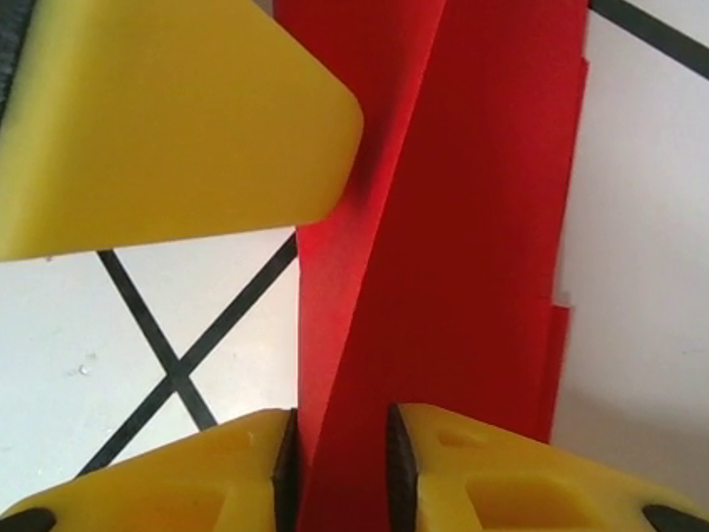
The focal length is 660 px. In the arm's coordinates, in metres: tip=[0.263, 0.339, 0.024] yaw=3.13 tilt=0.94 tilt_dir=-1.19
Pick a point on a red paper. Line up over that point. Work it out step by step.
Red paper: pixel (455, 219)
Spot straight below the gripper: (350, 441)
Error right in the image ≈ 0.017 m
Error up in the image ≈ 0.032 m
Image right, in the arm's axes = (cos(yaw), sin(yaw)) = (cos(3.13), sin(3.13)) = (-1.000, 0.012)
Image up, in the arm's axes = (-sin(yaw), cos(yaw)) = (-0.012, -1.000)
Move = error right × image right + error up × image up = 0.017 × (-1.000, 0.012) + 0.032 × (-0.012, -1.000) = (-0.017, -0.032) m
New position = tip + move = (0.263, 0.339) + (-0.017, -0.032) = (0.246, 0.307) m
Length of the move = √((-0.017)² + (-0.032)²) = 0.036 m
Lined up before the move (within 0.02 m)? 0.036 ≥ 0.02, so no
